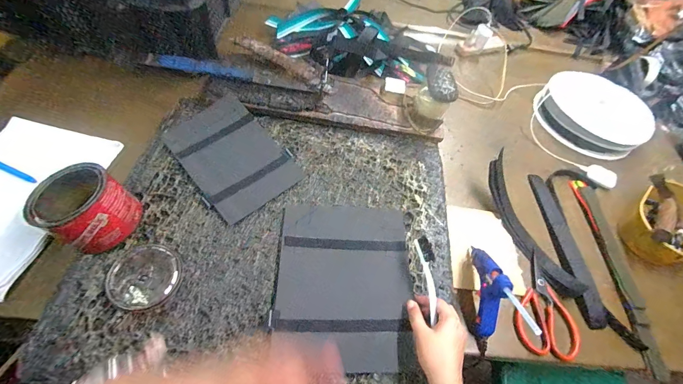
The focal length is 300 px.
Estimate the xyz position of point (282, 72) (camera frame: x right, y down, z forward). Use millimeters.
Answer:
(-128, -261, 662)

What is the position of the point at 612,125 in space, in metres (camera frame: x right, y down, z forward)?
(0.655, -0.161, 0.735)

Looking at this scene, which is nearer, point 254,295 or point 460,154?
point 254,295

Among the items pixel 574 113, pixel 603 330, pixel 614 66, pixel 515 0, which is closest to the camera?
pixel 603 330

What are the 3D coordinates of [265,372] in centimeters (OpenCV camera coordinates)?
(-10.2, 24.1, 40.6)

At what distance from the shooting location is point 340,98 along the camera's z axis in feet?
2.275

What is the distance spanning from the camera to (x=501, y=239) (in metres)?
0.578

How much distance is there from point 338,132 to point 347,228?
232 millimetres

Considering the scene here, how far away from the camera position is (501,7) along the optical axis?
3.503 feet

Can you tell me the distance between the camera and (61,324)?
406 millimetres

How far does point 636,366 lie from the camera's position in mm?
492

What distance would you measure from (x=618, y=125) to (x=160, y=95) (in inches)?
47.29

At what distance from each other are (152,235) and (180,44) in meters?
0.426

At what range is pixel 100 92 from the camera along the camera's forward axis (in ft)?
2.580

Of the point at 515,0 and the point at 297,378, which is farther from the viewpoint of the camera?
the point at 515,0

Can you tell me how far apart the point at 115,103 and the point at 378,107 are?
0.710 meters

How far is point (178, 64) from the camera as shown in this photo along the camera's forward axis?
0.664 metres

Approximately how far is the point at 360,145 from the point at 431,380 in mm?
432

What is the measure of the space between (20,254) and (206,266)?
262mm

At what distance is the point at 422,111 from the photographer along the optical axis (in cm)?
64.1

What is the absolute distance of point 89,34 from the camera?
0.658m

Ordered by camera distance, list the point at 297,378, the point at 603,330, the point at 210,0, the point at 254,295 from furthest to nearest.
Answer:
the point at 210,0
the point at 603,330
the point at 254,295
the point at 297,378

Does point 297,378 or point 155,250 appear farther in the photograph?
point 155,250
